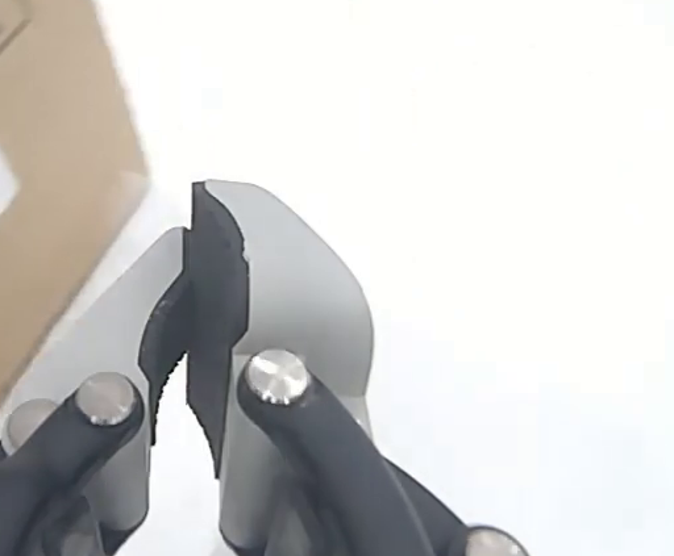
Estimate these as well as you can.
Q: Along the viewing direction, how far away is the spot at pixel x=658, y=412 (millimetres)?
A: 219 mm
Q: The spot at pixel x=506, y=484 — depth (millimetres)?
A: 205 mm
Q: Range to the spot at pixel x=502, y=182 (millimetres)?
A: 254 mm
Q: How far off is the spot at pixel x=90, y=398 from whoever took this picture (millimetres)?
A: 80 mm
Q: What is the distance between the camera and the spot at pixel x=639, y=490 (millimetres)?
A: 208 mm
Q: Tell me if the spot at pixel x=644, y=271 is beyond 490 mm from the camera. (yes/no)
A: no
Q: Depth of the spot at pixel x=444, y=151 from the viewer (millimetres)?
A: 259 mm
